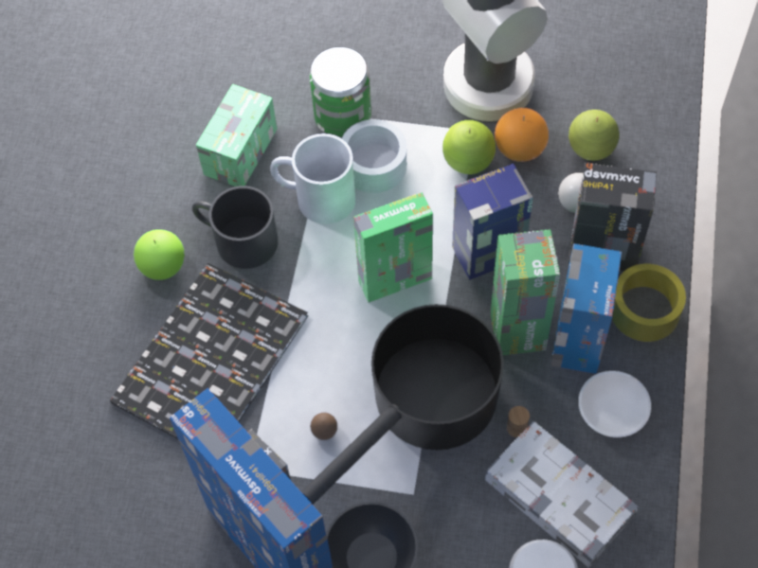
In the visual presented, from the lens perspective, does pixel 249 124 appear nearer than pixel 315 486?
No

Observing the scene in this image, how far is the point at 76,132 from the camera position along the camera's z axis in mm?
2005

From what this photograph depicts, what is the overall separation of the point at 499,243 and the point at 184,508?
1.740 ft

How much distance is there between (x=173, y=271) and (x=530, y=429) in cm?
54.0

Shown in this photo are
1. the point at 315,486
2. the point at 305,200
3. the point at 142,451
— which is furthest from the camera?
the point at 305,200

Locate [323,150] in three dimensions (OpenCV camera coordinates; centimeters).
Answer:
(-7.9, -19.1, 189.0)

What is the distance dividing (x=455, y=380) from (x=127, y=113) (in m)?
0.666

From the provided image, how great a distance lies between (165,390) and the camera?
1780 millimetres

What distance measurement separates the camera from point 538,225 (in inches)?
74.92

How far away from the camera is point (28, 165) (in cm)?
197.8

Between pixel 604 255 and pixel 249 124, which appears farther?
pixel 249 124

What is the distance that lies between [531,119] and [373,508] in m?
0.615

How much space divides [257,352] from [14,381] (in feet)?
1.092

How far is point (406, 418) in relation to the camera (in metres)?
1.669

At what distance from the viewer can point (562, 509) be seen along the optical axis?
1659 millimetres

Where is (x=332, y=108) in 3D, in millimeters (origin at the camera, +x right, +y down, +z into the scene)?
(-68, -255, 1919)

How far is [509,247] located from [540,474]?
0.294 meters

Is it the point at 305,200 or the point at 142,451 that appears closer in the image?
the point at 142,451

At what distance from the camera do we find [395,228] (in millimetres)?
1706

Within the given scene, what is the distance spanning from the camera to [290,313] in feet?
6.009

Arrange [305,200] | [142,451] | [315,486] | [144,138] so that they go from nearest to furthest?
[315,486] → [142,451] → [305,200] → [144,138]

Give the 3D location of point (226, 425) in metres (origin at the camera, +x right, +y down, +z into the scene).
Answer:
(-0.164, 0.153, 1.428)

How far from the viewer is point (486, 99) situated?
77.57 inches
